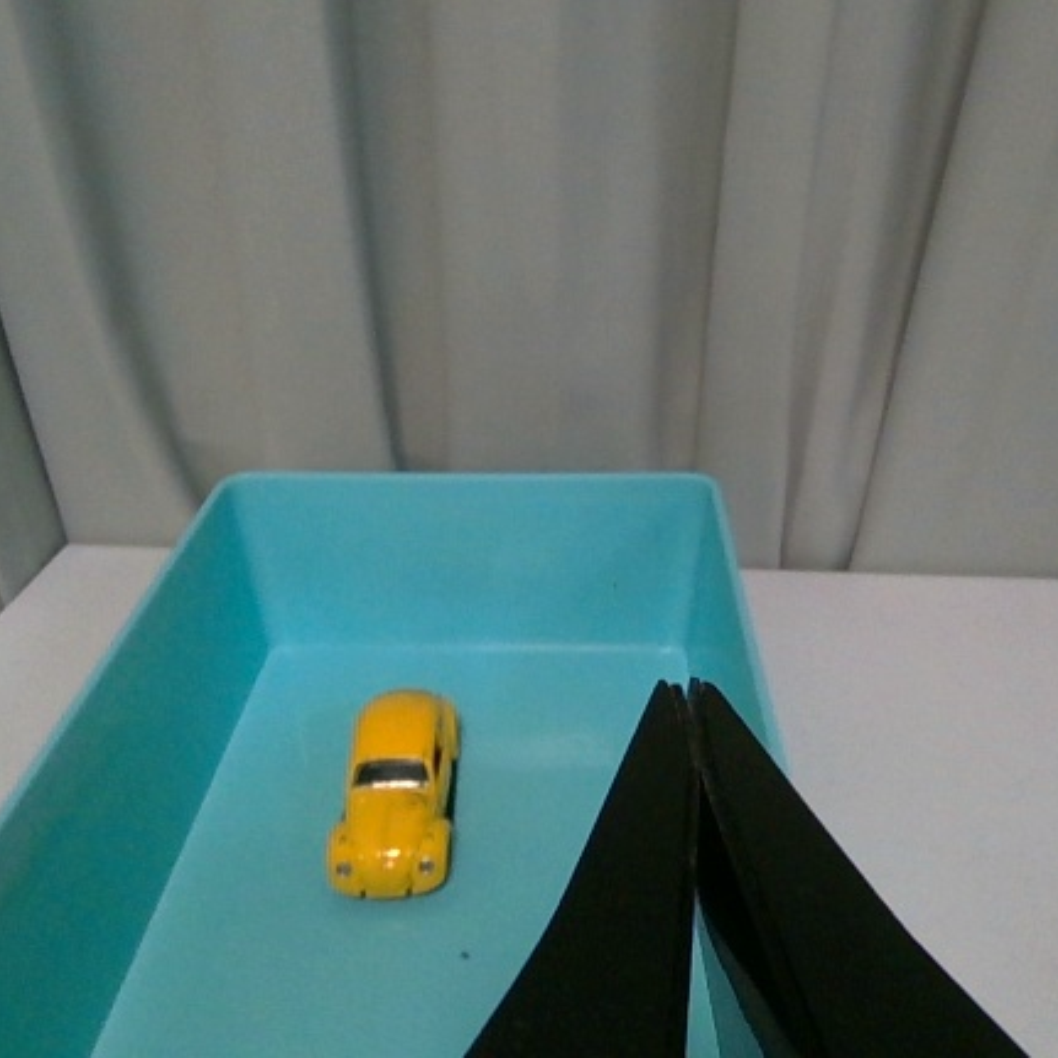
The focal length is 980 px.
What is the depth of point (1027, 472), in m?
0.542
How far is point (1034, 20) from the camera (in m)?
0.417
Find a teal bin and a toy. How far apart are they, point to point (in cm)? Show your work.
Teal bin: at (146, 909), depth ≈ 37.1 cm
Toy: at (391, 838), depth ≈ 37.6 cm
Offset in the image plane ≈ 9.7 cm
Depth offset = 37.6 - 37.1 = 0.5 cm
Total distance = √(offset in the image plane² + depth offset²) = √(9.7² + 0.5²) = 9.7 cm
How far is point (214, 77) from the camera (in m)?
0.448
